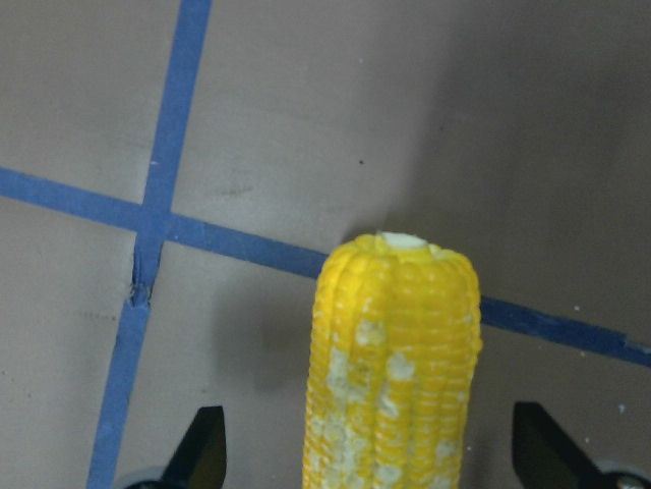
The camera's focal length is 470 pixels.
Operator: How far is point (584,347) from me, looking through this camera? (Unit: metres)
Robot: I'd say 0.173 metres.
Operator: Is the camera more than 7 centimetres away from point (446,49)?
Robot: Yes.
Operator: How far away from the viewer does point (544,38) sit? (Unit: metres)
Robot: I'd say 0.153 metres.
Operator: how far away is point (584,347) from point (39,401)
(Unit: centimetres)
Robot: Around 20.6 centimetres.
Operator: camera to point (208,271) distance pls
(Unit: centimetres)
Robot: The camera is 16.9 centimetres from point (208,271).
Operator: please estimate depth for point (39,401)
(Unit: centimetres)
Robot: It's about 17.9 centimetres away.
